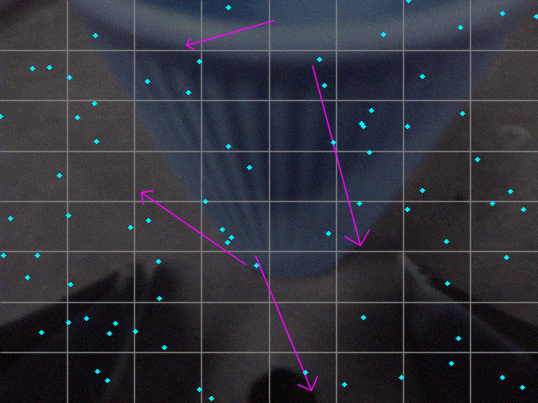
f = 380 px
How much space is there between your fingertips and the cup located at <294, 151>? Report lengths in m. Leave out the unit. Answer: 0.088
